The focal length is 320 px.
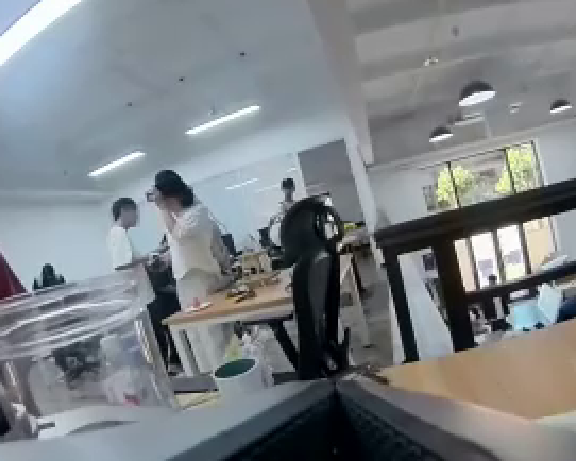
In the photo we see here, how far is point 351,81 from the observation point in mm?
2466

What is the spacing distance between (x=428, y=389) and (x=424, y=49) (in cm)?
521.8

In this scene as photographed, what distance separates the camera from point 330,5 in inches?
55.92

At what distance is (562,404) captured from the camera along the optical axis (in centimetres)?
31.5

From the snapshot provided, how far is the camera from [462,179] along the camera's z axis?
5641 millimetres

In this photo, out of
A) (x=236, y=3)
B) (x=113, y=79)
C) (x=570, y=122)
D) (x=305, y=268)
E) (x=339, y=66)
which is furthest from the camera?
(x=570, y=122)

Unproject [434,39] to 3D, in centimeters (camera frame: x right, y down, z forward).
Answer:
(209.4, -284.5, 400.2)

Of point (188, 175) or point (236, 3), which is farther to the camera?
point (188, 175)

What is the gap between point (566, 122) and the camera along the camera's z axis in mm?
4992

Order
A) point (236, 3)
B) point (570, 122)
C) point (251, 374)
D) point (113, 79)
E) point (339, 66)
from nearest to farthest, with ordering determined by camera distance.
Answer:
point (251, 374), point (339, 66), point (236, 3), point (113, 79), point (570, 122)

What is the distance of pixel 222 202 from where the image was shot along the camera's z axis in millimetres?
5632

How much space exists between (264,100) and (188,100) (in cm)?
126.7

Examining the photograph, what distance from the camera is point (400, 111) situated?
5.606 meters

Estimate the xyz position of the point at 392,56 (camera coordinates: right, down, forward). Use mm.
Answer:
(1535, -2680, 4376)

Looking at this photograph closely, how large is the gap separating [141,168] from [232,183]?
1807mm

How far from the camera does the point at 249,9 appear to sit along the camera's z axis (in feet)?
10.693

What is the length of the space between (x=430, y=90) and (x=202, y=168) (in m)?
4.346

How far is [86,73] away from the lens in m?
3.600

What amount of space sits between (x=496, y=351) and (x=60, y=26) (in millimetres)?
4177

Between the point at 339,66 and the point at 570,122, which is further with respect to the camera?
the point at 570,122

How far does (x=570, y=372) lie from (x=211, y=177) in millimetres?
5672

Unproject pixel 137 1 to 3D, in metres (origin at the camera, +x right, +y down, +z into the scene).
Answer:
(-1.568, -2.247, 2.715)

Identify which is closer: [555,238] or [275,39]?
[275,39]
